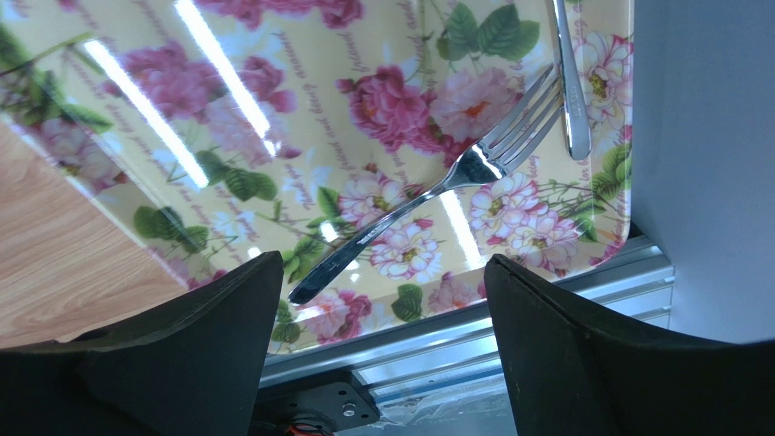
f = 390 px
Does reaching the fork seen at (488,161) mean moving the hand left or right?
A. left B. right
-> B
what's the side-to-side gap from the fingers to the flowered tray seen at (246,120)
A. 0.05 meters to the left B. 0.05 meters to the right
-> A
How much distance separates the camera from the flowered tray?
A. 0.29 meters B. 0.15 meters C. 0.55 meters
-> B
